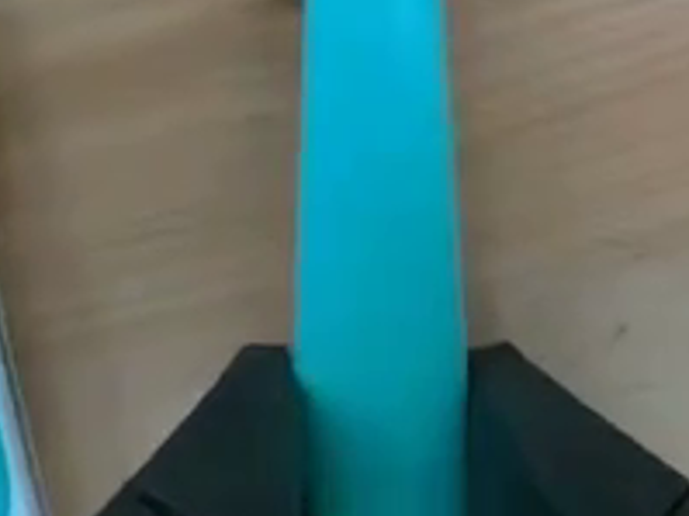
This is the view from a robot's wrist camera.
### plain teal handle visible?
Yes

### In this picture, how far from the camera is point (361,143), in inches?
3.6 in

